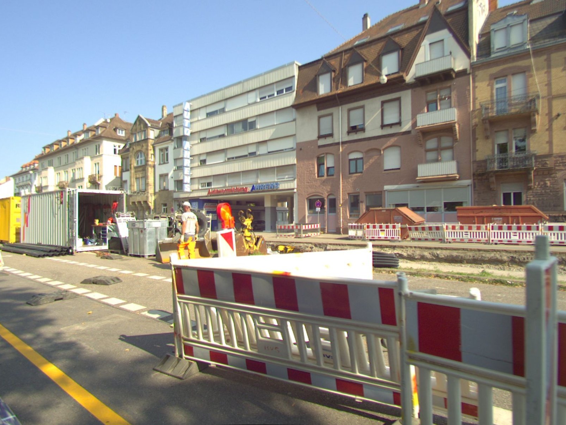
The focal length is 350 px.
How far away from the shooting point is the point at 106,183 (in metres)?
58.4

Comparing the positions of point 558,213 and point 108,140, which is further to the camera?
point 108,140

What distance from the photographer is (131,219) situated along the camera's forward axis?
45.5 ft

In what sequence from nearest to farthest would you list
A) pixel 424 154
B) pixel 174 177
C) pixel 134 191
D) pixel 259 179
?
1. pixel 424 154
2. pixel 259 179
3. pixel 174 177
4. pixel 134 191

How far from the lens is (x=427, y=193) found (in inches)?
1048

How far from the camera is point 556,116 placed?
2232 cm

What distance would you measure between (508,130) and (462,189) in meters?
4.41

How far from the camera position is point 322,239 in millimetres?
27694

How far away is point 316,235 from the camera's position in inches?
1154

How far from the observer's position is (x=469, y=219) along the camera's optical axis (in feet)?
68.9

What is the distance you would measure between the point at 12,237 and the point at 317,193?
22.8 metres

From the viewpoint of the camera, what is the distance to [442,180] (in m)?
25.4

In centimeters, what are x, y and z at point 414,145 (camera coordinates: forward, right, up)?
(2724, 981, 489)

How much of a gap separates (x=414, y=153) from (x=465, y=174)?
149 inches

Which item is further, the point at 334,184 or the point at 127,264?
the point at 334,184

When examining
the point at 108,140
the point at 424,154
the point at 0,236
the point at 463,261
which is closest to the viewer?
the point at 463,261

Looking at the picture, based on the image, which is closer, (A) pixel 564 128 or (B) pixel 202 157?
(A) pixel 564 128

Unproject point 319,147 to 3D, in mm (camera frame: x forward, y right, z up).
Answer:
(32202, 3268, 5734)

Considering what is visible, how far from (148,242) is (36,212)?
8.14m

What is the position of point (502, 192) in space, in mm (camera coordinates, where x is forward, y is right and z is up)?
(24021, 14264, 1290)

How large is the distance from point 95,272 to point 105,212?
27.1 ft

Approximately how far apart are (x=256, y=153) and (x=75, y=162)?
1724 inches

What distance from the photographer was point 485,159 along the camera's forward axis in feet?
78.4
